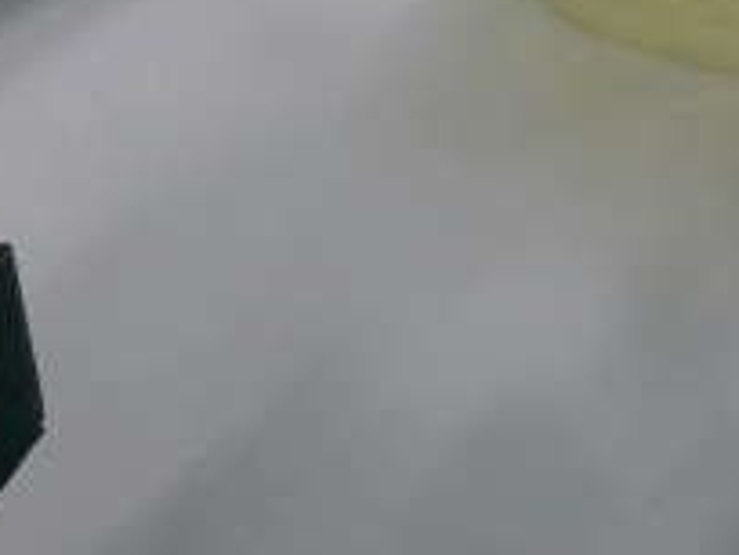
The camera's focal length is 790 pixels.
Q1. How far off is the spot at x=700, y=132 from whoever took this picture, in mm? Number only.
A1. 151

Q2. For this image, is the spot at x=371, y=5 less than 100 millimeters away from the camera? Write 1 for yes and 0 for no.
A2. 0

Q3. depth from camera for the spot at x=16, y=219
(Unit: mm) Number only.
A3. 152

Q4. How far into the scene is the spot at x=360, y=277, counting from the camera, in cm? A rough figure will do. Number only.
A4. 14

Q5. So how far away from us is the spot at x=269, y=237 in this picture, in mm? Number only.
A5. 146

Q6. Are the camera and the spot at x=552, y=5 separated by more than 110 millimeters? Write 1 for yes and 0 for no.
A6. 1

